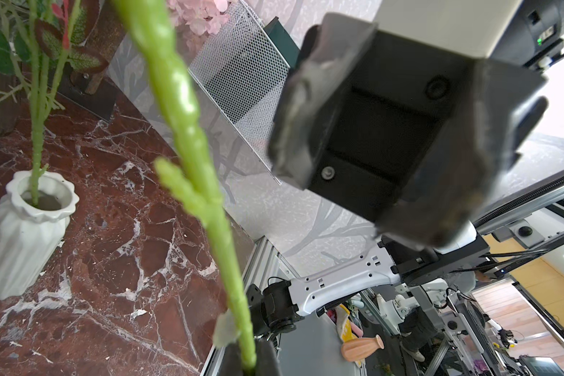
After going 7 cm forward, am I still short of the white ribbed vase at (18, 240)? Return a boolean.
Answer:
True
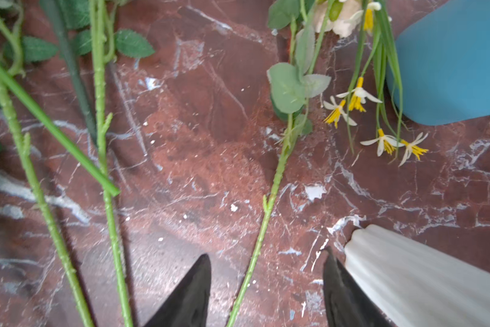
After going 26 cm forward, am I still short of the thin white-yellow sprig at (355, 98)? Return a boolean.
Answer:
False
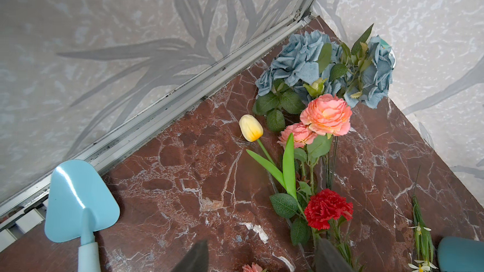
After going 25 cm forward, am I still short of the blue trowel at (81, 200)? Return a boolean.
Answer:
False
